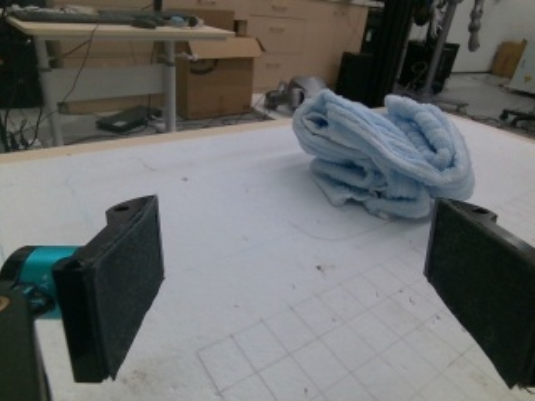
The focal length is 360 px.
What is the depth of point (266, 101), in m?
2.773
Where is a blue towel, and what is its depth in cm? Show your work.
Location: (390, 162)
Edges: (304, 149), (469, 162)
Size in the image = √((469 − 304)² + (162 − 149)²) = 166 px
Actual size ≈ 13.8 cm
Depth = focal length × actual size / size in the image = 360 × 13.8 / 166 = 29.9 cm
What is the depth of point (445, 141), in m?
0.298
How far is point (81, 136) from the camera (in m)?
2.020
